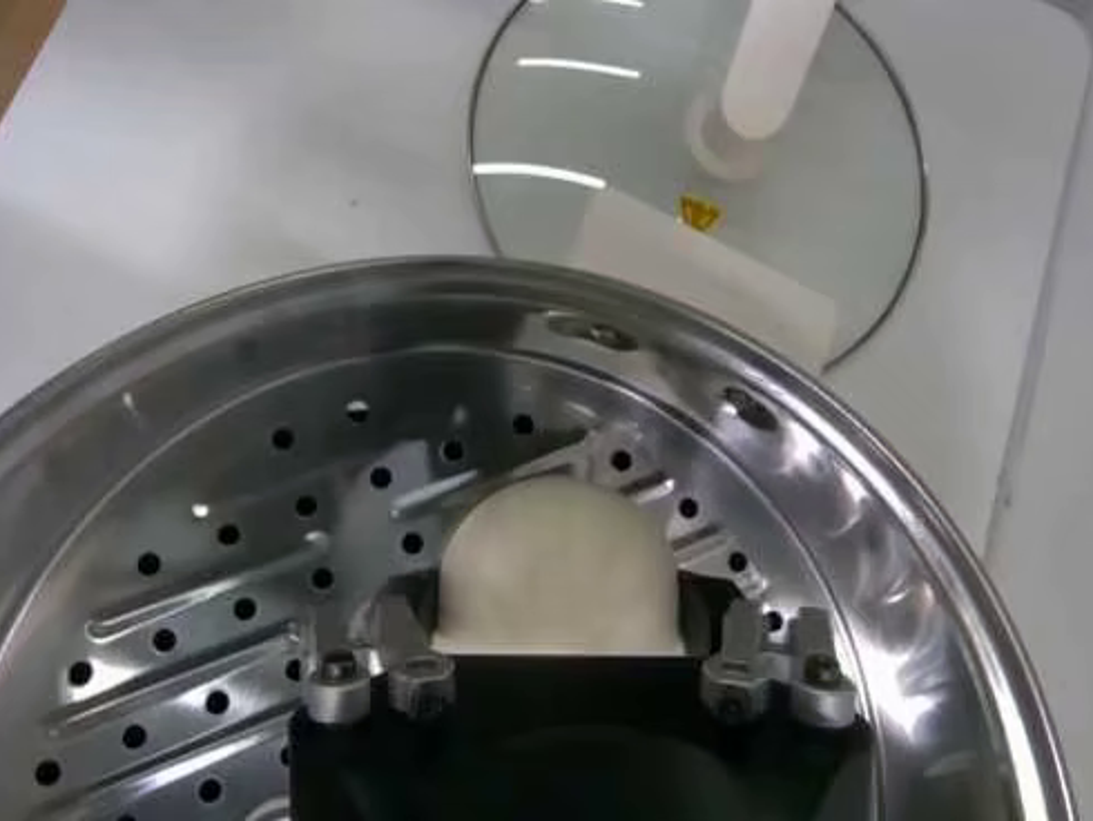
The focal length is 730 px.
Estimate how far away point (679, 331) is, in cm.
18.2
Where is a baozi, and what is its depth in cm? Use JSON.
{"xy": [552, 570], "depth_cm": 22.6}
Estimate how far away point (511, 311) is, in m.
0.186
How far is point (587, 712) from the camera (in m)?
0.144
